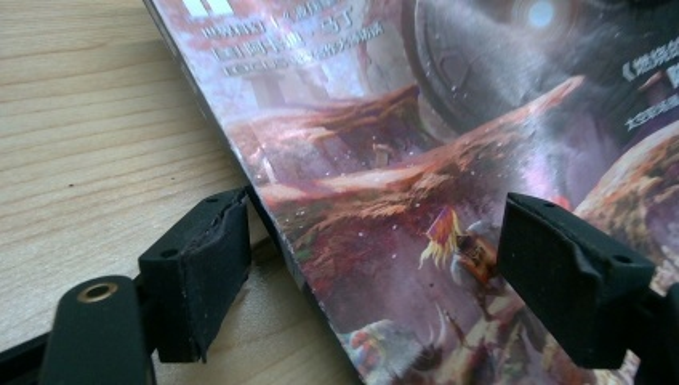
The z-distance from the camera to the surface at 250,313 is 9.4 centimeters.
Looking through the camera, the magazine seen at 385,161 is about 10.7 centimeters away.
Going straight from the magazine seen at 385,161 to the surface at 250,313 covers 5.9 centimeters.
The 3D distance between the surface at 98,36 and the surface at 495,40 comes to 16.1 centimeters.
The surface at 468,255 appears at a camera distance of 9.8 centimeters.
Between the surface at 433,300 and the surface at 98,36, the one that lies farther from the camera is the surface at 98,36.
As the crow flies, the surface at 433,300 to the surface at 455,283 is 0.9 centimeters.
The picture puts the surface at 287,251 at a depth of 8.7 centimeters.
